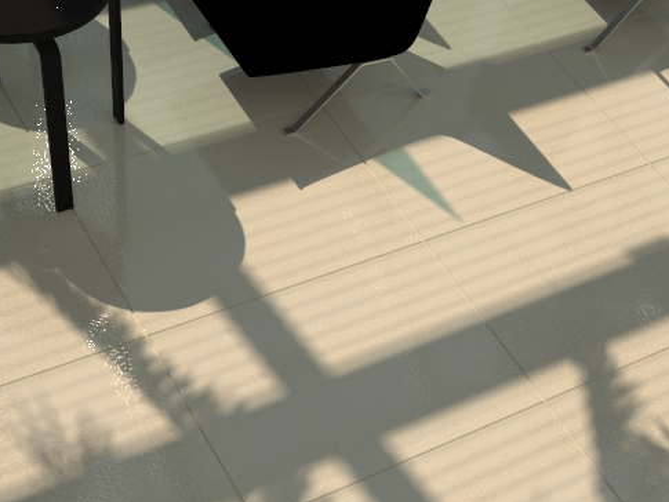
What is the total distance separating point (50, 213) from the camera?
14.7 ft

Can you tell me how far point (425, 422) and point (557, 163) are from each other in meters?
1.48

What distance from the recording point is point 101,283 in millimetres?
4285

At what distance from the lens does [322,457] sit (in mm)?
3901

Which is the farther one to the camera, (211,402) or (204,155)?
(204,155)

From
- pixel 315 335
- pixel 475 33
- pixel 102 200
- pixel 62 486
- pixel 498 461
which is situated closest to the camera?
pixel 62 486

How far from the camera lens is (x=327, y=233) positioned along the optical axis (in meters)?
4.57

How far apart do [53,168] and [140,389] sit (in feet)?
2.87

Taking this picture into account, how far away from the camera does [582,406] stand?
4.16 m

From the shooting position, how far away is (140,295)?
427 centimetres

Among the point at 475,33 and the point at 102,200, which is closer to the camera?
the point at 102,200

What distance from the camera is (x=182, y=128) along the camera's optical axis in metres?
4.86

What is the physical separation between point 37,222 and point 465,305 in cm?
157

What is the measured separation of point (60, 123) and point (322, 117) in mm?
1195

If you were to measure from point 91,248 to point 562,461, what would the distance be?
1.83 metres

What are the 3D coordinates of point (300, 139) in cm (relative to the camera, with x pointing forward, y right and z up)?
(490, -13, 44)

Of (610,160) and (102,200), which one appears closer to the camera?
(102,200)

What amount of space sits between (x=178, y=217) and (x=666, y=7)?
272 cm

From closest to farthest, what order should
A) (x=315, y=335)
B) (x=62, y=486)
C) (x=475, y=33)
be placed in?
(x=62, y=486)
(x=315, y=335)
(x=475, y=33)

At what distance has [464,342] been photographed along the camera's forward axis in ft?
14.1

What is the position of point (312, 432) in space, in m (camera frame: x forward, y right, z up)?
(3.96, -0.07, -0.60)

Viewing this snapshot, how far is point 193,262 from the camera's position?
4401 millimetres

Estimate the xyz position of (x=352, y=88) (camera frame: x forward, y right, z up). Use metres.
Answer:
(5.15, 0.08, 0.67)
